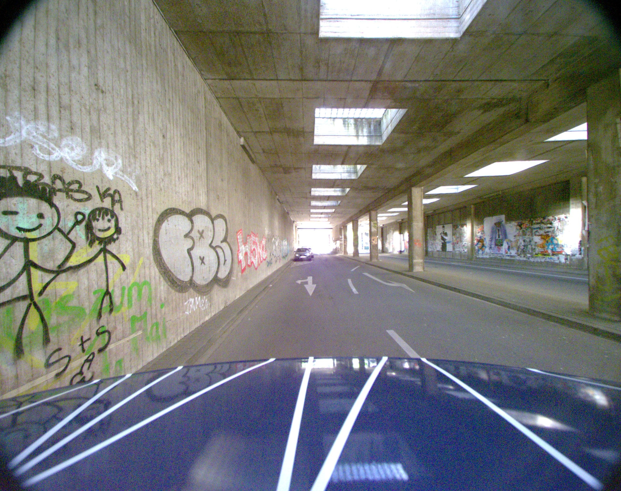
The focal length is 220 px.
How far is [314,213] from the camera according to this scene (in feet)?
74.6

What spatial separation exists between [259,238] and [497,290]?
8550mm

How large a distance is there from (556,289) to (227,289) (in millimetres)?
10292

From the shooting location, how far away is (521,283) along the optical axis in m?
8.24

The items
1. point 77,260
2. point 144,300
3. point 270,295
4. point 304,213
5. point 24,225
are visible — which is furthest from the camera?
point 304,213

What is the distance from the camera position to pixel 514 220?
559 inches

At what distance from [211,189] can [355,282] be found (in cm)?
696

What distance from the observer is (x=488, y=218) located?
53.3 ft

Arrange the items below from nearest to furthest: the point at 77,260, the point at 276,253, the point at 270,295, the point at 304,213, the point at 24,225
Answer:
the point at 24,225
the point at 77,260
the point at 270,295
the point at 276,253
the point at 304,213

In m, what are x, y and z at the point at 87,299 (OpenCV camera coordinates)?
(-2.14, 0.49, 2.08)

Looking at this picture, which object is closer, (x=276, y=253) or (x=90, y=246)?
(x=90, y=246)

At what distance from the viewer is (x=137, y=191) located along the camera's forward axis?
8.99 feet

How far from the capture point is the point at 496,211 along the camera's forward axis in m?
15.6

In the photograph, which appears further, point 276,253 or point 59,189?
point 276,253

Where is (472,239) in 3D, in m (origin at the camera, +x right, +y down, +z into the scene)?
(13.06, -0.66, 17.70)

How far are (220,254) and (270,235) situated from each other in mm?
6882

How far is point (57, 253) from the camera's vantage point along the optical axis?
6.10ft

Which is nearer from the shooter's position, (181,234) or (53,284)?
(53,284)

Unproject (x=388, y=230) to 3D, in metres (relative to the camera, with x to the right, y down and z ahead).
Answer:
(13.05, -2.94, 37.07)

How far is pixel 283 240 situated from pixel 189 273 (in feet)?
45.3

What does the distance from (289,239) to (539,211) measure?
18836 mm

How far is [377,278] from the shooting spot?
1027 cm

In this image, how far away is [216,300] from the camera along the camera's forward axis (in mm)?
4944
